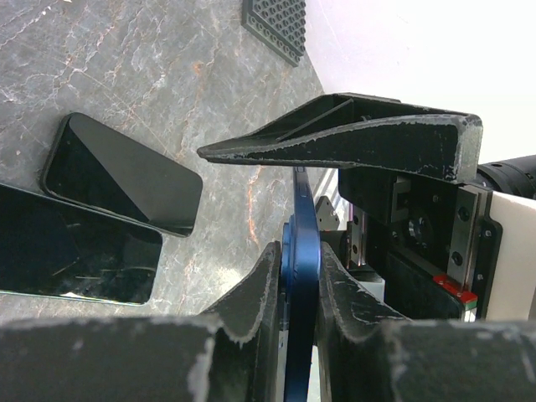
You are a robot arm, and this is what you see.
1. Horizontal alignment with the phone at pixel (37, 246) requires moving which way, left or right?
left
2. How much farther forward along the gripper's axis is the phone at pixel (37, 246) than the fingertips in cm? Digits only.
6.2
